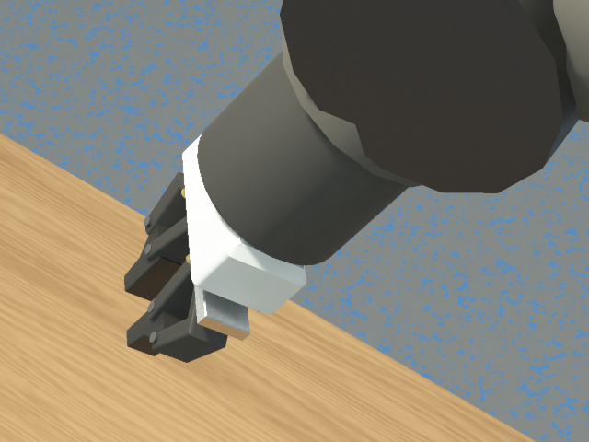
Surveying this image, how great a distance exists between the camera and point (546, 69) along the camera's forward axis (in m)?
0.570

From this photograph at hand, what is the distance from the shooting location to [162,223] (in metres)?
0.759

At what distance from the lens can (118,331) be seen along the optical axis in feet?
3.814

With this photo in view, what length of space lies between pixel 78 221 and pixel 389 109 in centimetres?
64.1

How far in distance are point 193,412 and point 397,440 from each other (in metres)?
0.125

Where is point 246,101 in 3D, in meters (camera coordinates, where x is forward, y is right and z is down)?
(0.674, -0.018, -0.044)

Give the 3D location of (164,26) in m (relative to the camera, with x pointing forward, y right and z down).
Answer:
(2.666, -0.189, -0.282)

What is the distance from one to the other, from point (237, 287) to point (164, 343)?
0.139 ft

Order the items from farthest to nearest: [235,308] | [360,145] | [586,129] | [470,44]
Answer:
[586,129] → [235,308] → [360,145] → [470,44]

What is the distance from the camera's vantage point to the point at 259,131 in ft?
2.175

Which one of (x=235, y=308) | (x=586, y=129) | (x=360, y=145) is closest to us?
(x=360, y=145)

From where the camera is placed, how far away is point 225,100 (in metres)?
2.546

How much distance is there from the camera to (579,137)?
247.9 cm

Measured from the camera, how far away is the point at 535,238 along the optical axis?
234.5cm

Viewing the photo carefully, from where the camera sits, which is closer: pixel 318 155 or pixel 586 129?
pixel 318 155

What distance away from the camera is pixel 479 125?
1.971ft

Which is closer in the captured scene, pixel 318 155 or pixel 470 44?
pixel 470 44

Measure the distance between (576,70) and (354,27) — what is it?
7.7 centimetres

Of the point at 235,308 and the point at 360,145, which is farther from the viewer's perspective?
the point at 235,308

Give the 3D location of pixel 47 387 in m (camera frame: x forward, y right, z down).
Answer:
(1.130, -0.152, 0.102)

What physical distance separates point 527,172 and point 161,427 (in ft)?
1.790

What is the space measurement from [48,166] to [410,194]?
3.865ft

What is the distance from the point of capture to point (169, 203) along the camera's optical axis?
0.754m
